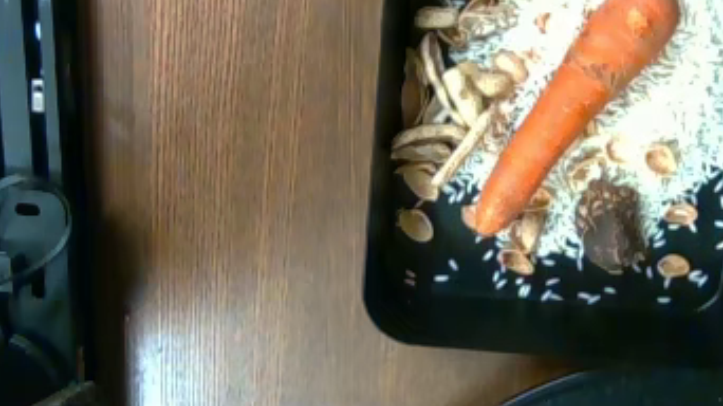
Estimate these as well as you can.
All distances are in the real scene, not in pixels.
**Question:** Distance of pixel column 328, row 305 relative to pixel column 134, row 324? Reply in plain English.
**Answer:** Straight-line distance, pixel column 134, row 324 to pixel column 328, row 305: 101 mm.

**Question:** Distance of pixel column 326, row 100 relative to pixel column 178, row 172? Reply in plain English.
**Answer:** Straight-line distance, pixel column 178, row 172 to pixel column 326, row 100: 81 mm.

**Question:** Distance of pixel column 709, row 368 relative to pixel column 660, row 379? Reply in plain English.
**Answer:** Straight-line distance, pixel column 660, row 379 to pixel column 709, row 368: 29 mm.

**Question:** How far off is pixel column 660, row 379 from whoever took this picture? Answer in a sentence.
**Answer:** The camera depth at pixel column 660, row 379 is 341 mm.

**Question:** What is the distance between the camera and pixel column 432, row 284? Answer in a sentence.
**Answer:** The camera is separated from pixel column 432, row 284 by 346 mm.

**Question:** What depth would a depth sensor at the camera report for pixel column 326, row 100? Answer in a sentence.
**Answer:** Seen from the camera, pixel column 326, row 100 lies at a depth of 327 mm.

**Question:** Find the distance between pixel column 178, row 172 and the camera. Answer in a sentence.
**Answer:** The camera is separated from pixel column 178, row 172 by 345 mm.

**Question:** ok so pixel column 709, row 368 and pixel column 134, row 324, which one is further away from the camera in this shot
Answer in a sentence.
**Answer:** Out of pixel column 709, row 368 and pixel column 134, row 324, the one further from the camera is pixel column 134, row 324.

